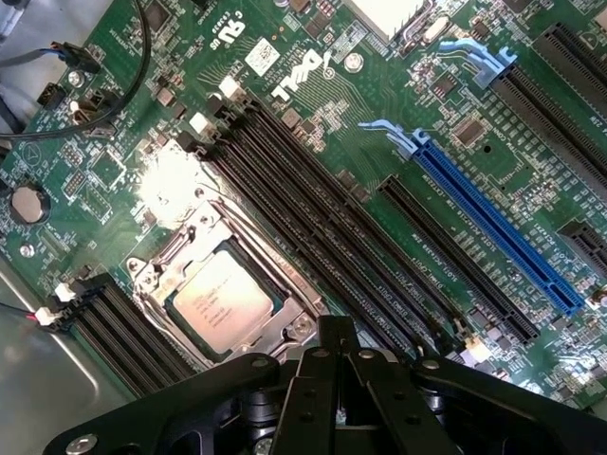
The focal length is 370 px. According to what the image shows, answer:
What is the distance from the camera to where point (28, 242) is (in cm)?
21.2

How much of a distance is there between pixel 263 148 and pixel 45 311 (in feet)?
0.47

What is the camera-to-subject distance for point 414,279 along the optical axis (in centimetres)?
16.3

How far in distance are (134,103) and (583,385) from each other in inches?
9.63

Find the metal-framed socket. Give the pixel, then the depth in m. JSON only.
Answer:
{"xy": [223, 284], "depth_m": 0.180}

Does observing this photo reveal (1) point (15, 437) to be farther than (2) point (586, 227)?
Yes

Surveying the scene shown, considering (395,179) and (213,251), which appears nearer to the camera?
(395,179)

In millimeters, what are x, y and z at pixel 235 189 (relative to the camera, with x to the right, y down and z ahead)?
(-32, -20, 177)

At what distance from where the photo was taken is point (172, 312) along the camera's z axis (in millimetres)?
193

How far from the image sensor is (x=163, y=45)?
177 millimetres

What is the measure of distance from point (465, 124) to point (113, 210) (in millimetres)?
177

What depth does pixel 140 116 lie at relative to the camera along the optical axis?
0.608 ft

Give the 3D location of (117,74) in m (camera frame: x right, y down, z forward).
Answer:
(-0.093, -0.079, 0.185)

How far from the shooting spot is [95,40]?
18.5 cm

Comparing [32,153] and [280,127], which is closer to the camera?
[280,127]

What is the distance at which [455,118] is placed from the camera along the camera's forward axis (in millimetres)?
155

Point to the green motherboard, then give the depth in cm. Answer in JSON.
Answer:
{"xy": [379, 102], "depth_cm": 16.0}

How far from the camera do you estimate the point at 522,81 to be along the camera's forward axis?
13.8 centimetres

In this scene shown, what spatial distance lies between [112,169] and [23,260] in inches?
3.29
